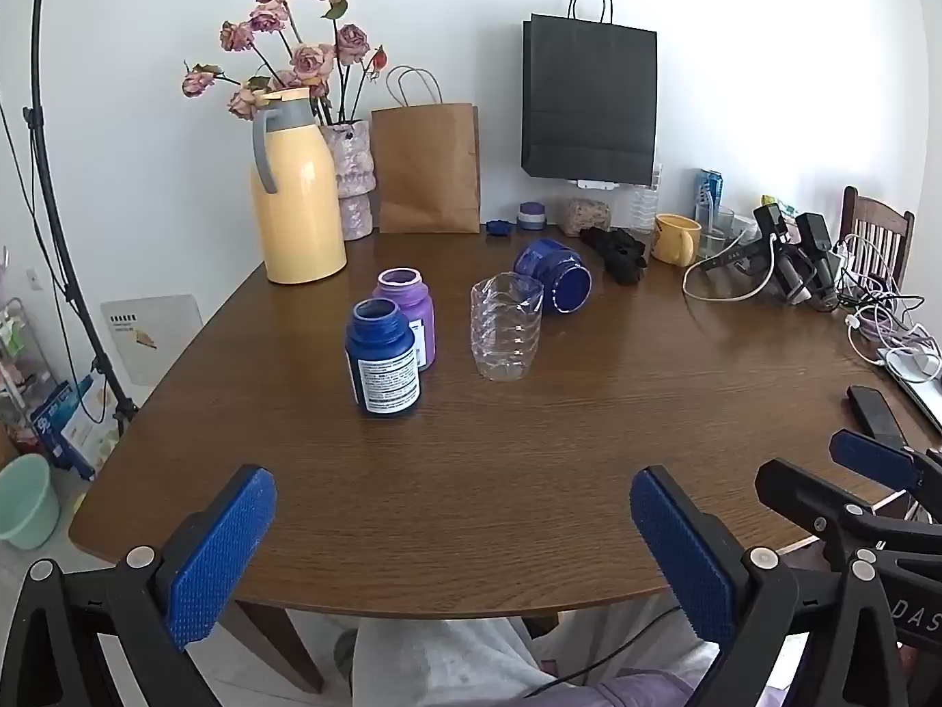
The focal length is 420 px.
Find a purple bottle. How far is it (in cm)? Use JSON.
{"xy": [403, 285], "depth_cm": 39.0}
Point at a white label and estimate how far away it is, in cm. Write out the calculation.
Position in the image: (391, 383)
Opposite edges: (361, 387), (418, 377)
Size in the image = √((418 − 361)² + (387 − 377)²) = 58 px
Actual size ≈ 5.1 cm
Distance = focal length × actual size ÷ size in the image = 420 × 5.1 ÷ 58 = 36.9 cm
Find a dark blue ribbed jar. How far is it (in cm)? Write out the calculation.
Position in the image: (380, 344)
Opposite edges: (374, 298), (388, 417)
Size in the image = √((388 − 374)² + (417 − 298)²) = 120 px
Actual size ≈ 10.7 cm
Distance = focal length × actual size ÷ size in the image = 420 × 10.7 ÷ 120 = 37.5 cm
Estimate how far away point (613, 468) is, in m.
0.324
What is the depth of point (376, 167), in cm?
78.7
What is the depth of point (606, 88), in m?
0.632
